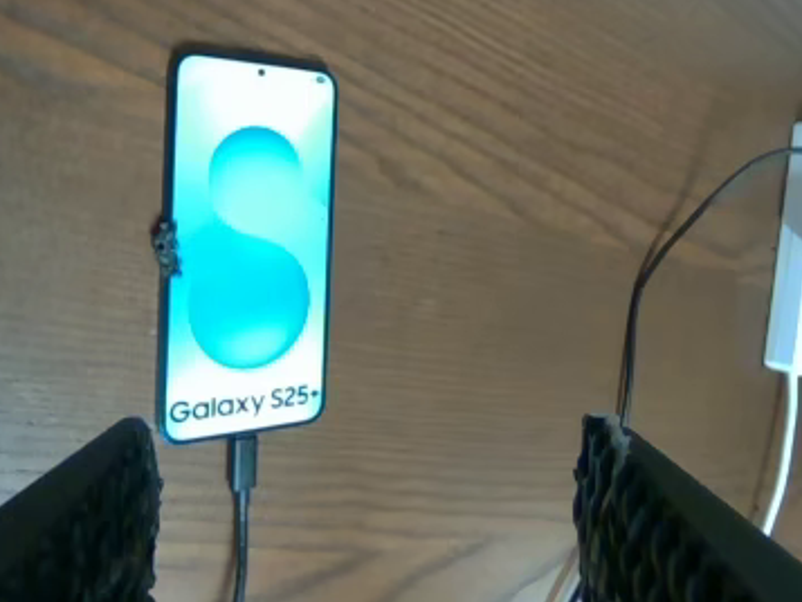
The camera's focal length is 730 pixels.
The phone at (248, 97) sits 30.1 cm from the camera.
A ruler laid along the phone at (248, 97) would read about 15.9 cm.
